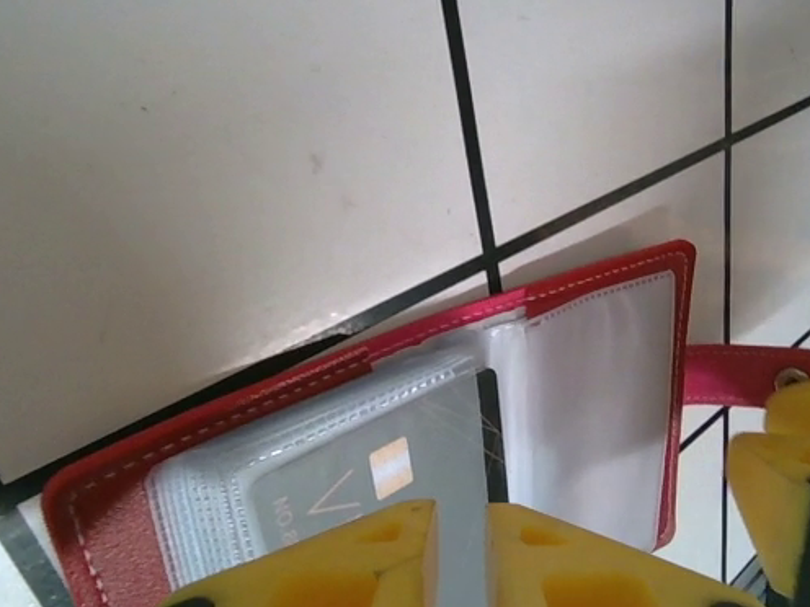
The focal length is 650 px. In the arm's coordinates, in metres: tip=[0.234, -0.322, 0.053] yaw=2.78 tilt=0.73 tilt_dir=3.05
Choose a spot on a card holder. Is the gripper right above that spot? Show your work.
Card holder: pixel (106, 547)
Spot straight below the gripper: (348, 450)
Error right in the picture ≈ -0.040 m
Error up in the picture ≈ -0.005 m
Picture right, in the arm's axes = (cos(yaw), sin(yaw)) = (cos(2.78), sin(2.78)) = (-0.935, 0.354)
Picture up, in the arm's axes = (-sin(yaw), cos(yaw)) = (-0.354, -0.935)
Move = error right × picture right + error up × picture up = -0.040 × (-0.935, 0.354) + (-0.005) × (-0.354, -0.935) = (0.039, -0.009) m
New position = tip + move = (0.234, -0.322) + (0.039, -0.009) = (0.273, -0.331) m
Distance to move = √(0.039² + (-0.009)²) = 0.040 m
Lined up (within 0.02 m)? 0.040 ≥ 0.02, so no
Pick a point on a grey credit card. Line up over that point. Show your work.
Grey credit card: pixel (431, 443)
Spot straight below the gripper: (348, 450)
Error right in the picture ≈ 0.019 m
Error up in the picture ≈ -0.005 m
Picture right, in the arm's axes = (cos(yaw), sin(yaw)) = (cos(2.78), sin(2.78)) = (-0.935, 0.354)
Picture up, in the arm's axes = (-sin(yaw), cos(yaw)) = (-0.354, -0.935)
Move = error right × picture right + error up × picture up = 0.019 × (-0.935, 0.354) + (-0.005) × (-0.354, -0.935) = (-0.016, 0.011) m
New position = tip + move = (0.234, -0.322) + (-0.016, 0.011) = (0.218, -0.311) m
Distance to move = √((-0.016)² + 0.011²) = 0.019 m
Lined up to begin with (within 0.02 m)? 0.019 < 0.02, so yes
